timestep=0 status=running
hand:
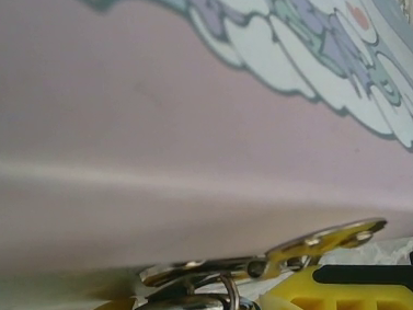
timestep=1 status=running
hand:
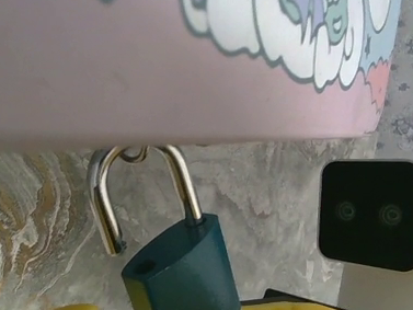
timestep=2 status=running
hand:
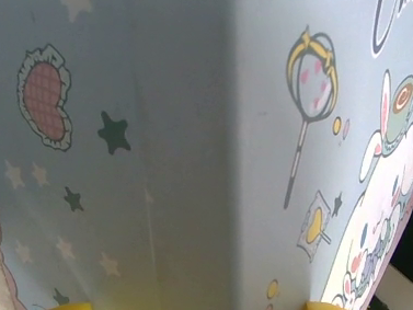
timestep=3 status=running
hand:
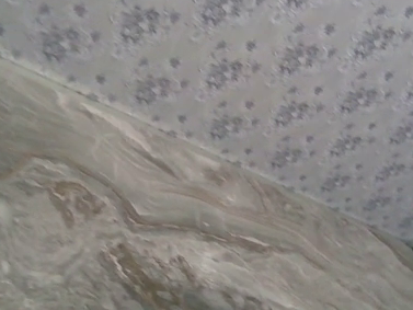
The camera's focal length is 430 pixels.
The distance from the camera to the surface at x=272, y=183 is 63.3 centimetres.
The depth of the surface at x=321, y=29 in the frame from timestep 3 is 48.1 centimetres.
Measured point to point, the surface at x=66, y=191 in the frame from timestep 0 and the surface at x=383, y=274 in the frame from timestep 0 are 11.3 centimetres apart.
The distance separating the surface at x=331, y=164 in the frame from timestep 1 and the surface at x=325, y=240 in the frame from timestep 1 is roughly 3.1 centimetres.
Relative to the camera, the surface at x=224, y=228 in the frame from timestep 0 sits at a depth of 5.8 centimetres.
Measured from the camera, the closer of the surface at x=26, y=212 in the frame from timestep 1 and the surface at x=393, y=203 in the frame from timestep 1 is the surface at x=26, y=212 in the frame from timestep 1.
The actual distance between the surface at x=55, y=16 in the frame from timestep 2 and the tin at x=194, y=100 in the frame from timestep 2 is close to 2.5 centimetres.
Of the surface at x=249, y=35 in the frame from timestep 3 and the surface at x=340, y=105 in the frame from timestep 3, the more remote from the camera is the surface at x=340, y=105 in the frame from timestep 3.
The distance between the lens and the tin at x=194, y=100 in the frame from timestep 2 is 5.2 centimetres.
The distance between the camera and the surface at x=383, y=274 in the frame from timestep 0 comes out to 12.6 centimetres.
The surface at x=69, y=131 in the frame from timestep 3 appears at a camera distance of 43.1 centimetres.
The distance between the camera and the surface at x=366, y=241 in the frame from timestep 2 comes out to 12.3 centimetres.
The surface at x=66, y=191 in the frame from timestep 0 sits 3.8 centimetres from the camera.
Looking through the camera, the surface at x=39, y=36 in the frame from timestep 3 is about 44.2 centimetres away.
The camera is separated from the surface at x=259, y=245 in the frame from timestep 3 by 52.2 centimetres.
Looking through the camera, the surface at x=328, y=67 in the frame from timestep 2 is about 6.8 centimetres away.
